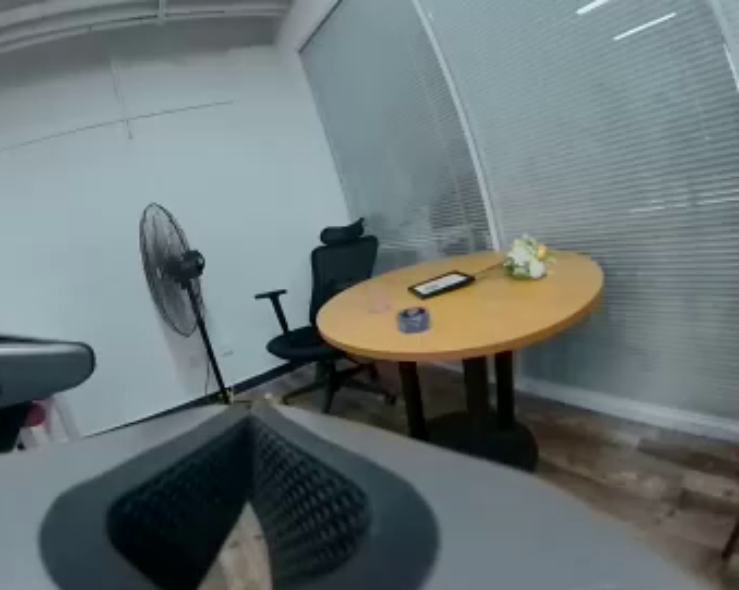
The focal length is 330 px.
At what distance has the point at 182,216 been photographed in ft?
6.07

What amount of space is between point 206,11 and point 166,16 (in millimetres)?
277

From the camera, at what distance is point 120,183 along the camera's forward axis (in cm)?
159.2

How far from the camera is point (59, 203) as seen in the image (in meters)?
1.37

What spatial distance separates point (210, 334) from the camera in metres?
2.03

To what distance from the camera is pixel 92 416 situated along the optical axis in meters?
1.59

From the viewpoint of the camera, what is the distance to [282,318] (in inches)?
78.99

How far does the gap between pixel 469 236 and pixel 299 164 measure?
52.47 inches

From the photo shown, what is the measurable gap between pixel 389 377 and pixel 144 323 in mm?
1609

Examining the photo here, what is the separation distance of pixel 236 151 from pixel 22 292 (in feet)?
5.78

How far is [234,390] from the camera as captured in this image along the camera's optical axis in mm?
2161

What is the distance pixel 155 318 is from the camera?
1.80 metres

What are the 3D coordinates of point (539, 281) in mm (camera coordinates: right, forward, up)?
(531, 1054, 30)

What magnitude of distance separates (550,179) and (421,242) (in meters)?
0.83

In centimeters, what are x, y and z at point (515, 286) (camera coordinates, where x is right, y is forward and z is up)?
(46.3, 108.3, 2.0)

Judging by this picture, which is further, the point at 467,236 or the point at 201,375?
the point at 201,375

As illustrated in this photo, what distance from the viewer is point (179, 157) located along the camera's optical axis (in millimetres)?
1802

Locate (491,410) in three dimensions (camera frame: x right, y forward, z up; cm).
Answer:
(60.0, 164.3, -55.0)

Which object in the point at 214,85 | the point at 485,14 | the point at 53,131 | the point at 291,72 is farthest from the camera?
the point at 291,72

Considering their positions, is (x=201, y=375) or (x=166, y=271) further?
(x=201, y=375)

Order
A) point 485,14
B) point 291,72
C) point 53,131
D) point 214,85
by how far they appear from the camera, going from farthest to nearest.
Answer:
point 291,72 > point 214,85 > point 53,131 > point 485,14

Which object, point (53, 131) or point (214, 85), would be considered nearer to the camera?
point (53, 131)

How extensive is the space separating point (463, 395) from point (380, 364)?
58.9 centimetres
